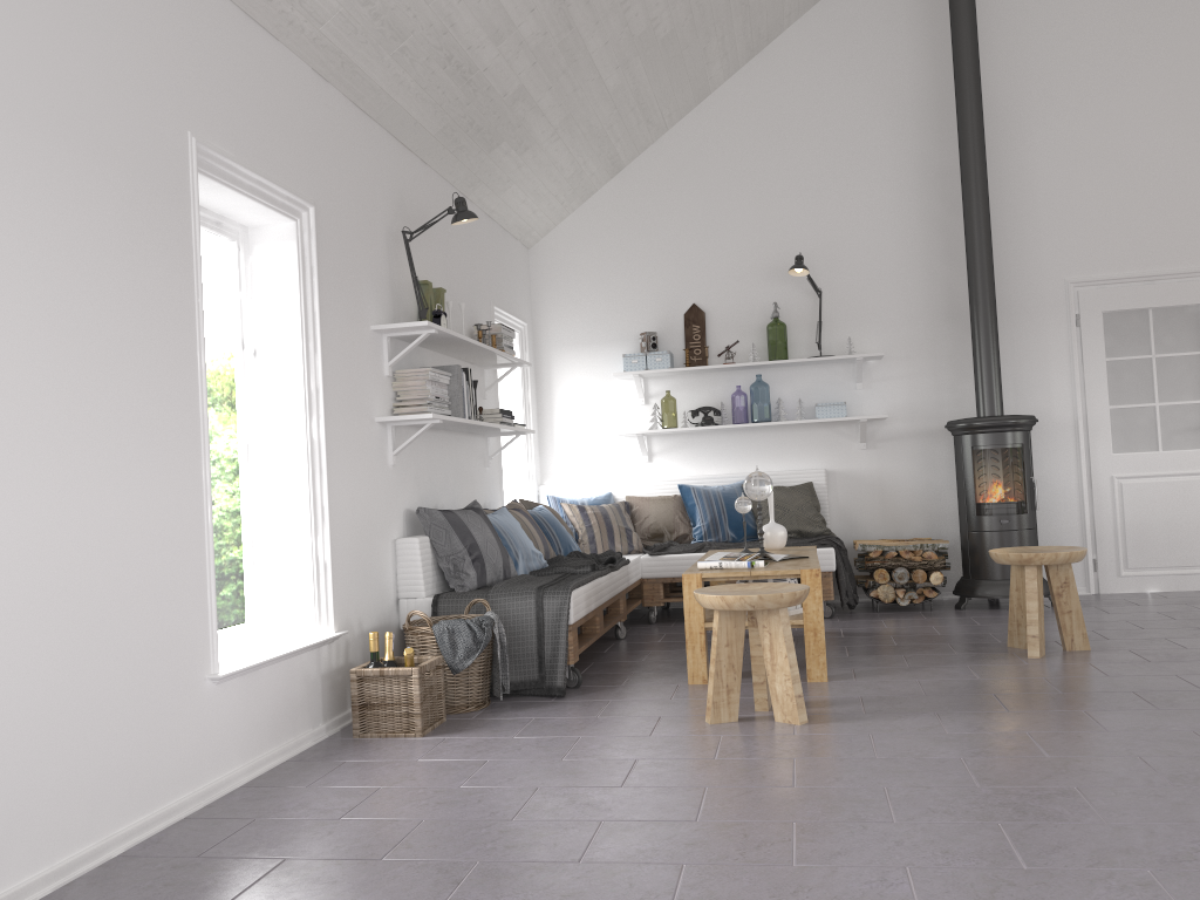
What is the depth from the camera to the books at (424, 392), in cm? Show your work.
Edge pixels: (395, 393), (448, 392)
Actual span parallel to the image plane: about 25.1 cm
Span in pixels = sqrt((448 - 395)^2 + (393 - 392)^2) = 53 px
Focal length: about 1040 px
Depth = focal length * actual span / span in pixels = 1040 * 25.1 / 53 = 492.5 cm
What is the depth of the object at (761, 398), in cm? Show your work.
Edge pixels: (758, 374), (761, 422)
Actual span parallel to the image plane: about 33.0 cm
Span in pixels = sqrt((761 - 758)^2 + (422 - 374)^2) = 48 px
Depth = focal length * actual span / span in pixels = 1040 * 33.0 / 48 = 715.0 cm
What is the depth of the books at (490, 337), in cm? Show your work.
Edge pixels: (476, 336), (513, 342)
Actual span parallel to the image plane: about 21.8 cm
Span in pixels = sqrt((513 - 476)^2 + (342 - 336)^2) = 37 px
Depth = focal length * actual span / span in pixels = 1040 * 21.8 / 37 = 612.8 cm
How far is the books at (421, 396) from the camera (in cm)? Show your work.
Edge pixels: (395, 395), (448, 399)
Actual span parallel to the image plane: about 25.3 cm
Span in pixels = sqrt((448 - 395)^2 + (399 - 395)^2) = 53 px
Depth = focal length * actual span / span in pixels = 1040 * 25.3 / 53 = 496.5 cm
